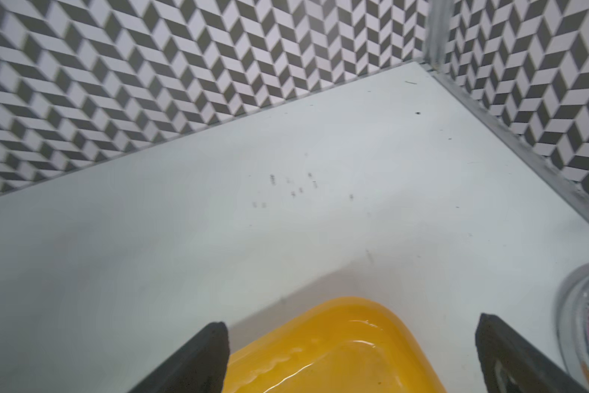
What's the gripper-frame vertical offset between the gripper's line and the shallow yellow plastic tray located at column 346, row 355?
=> down: 13.1 cm
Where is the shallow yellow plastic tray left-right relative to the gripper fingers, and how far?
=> right: 1.0 cm
